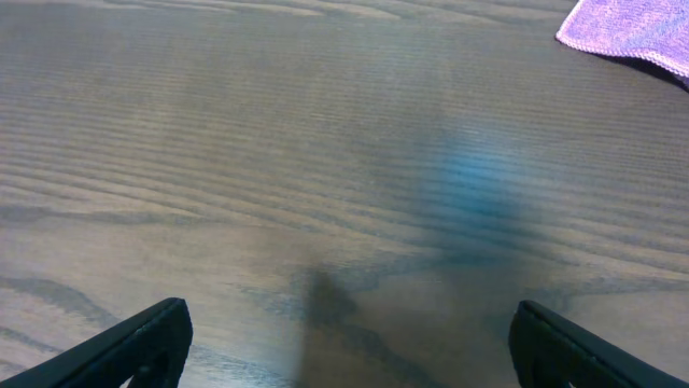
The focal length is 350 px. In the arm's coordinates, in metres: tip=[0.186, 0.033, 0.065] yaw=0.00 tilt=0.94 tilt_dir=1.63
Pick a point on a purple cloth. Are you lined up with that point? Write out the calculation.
Purple cloth: at (632, 28)
Where the gripper would land if lowered straight down: (356, 344)
Error right in the image ≈ 0.192 m
Error up in the image ≈ 0.201 m
Image right, in the arm's axes = (cos(yaw), sin(yaw)) = (cos(0.00), sin(0.00)) = (1.000, 0.000)
Image up, in the arm's axes = (-sin(yaw), cos(yaw)) = (0.000, 1.000)
Move = error right * image right + error up * image up = 0.192 * (1.000, 0.000) + 0.201 * (0.000, 1.000) = (0.192, 0.201) m
Goal = tip + move = (0.186, 0.033) + (0.192, 0.201) = (0.378, 0.234) m
Length of the move = sqrt(0.192^2 + 0.201^2) = 0.278 m
Lined up (within 0.02 m)? 0.278 >= 0.02, so no
